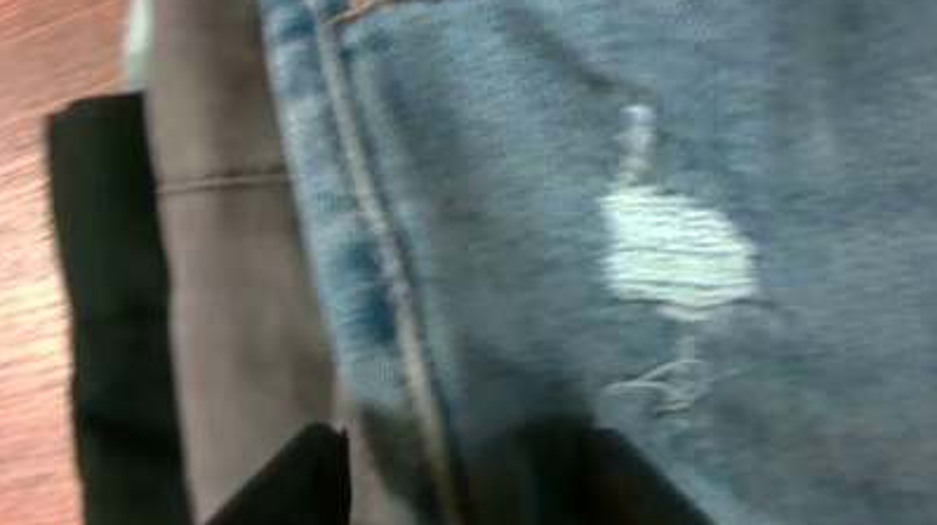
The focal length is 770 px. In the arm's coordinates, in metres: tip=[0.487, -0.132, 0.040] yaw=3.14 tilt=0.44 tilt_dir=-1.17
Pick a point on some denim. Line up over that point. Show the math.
Denim: at (754, 104)
Where the gripper would land: (462, 454)
Error right in the picture: about 0.038 m
Error up in the picture: about 0.045 m
Picture right, in the arm's axes = (cos(yaw), sin(yaw)) = (cos(3.14), sin(3.14)) = (-1.000, 0.002)
Picture up, in the arm's axes = (-sin(yaw), cos(yaw)) = (-0.002, -1.000)
Move = error right * picture right + error up * picture up = 0.038 * (-1.000, 0.002) + 0.045 * (-0.002, -1.000) = (-0.038, -0.045) m
New position = tip + move = (0.487, -0.132) + (-0.038, -0.045) = (0.449, -0.177) m
Distance to move = sqrt((-0.038)^2 + (-0.045)^2) = 0.059 m
Already lined up (within 0.02 m)? 0.059 >= 0.02, so no
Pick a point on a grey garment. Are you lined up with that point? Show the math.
Grey garment: at (257, 387)
Where the gripper would land: (462, 454)
Error right in the picture: about -0.033 m
Error up in the picture: about 0.004 m
Picture right, in the arm's axes = (cos(yaw), sin(yaw)) = (cos(3.14), sin(3.14)) = (-1.000, 0.002)
Picture up, in the arm's axes = (-sin(yaw), cos(yaw)) = (-0.002, -1.000)
Move = error right * picture right + error up * picture up = -0.033 * (-1.000, 0.002) + 0.004 * (-0.002, -1.000) = (0.033, -0.004) m
New position = tip + move = (0.487, -0.132) + (0.033, -0.004) = (0.520, -0.136) m
Distance to move = sqrt(0.033^2 + (-0.004)^2) = 0.033 m
Lined up (within 0.02 m)? 0.033 >= 0.02, so no
